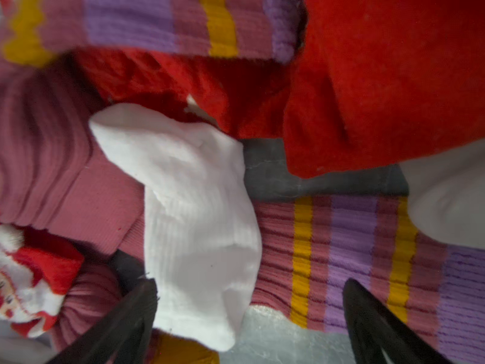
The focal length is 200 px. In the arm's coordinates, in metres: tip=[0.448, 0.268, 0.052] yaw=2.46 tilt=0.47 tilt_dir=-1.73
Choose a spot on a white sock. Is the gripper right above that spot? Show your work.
White sock: at (200, 220)
Going straight down, the gripper lands at: (254, 278)
Offset right in the image ≈ -0.028 m
Offset up in the image ≈ 0.029 m
Image right, in the arm's axes = (cos(yaw), sin(yaw)) = (cos(2.46), sin(2.46)) = (-0.777, 0.630)
Image up, in the arm's axes = (-sin(yaw), cos(yaw)) = (-0.630, -0.777)
Move = offset right × image right + offset up × image up = -0.028 × (-0.777, 0.630) + 0.029 × (-0.630, -0.777) = (0.003, -0.040) m
New position = tip + move = (0.448, 0.268) + (0.003, -0.040) = (0.451, 0.228) m
Distance to move = √(0.003² + (-0.040)²) = 0.040 m
Lined up (within 0.02 m)? 0.040 ≥ 0.02, so no
